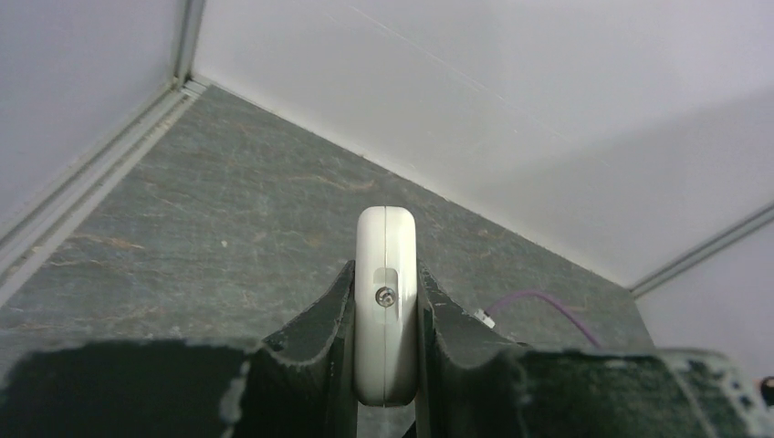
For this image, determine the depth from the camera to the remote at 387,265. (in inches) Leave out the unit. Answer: 4.1
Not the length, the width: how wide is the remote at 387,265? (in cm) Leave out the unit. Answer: 1.6
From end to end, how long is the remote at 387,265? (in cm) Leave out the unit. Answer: 5.3
